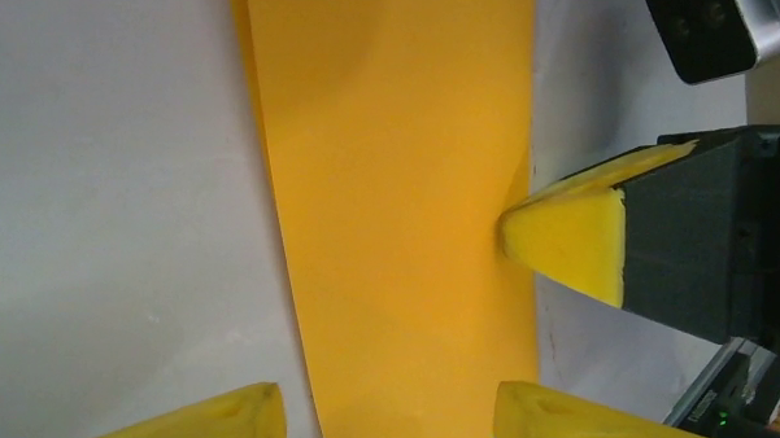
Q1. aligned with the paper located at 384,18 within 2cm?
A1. No.

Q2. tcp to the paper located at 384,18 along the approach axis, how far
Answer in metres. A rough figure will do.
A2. 0.07m in the pointing direction.

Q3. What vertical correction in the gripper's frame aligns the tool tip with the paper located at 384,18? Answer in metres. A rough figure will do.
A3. The gripper should go 0.06m up.

